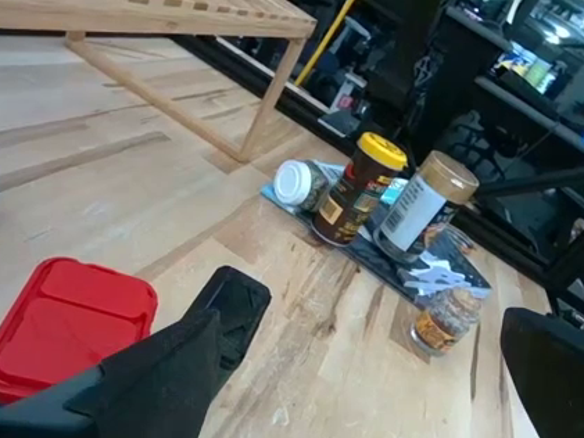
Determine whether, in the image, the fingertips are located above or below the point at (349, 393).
above
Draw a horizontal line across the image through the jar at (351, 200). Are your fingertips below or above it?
below
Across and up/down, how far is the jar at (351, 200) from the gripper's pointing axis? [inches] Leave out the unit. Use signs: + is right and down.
[1.1, 1.7]
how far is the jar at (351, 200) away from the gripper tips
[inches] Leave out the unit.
13.0
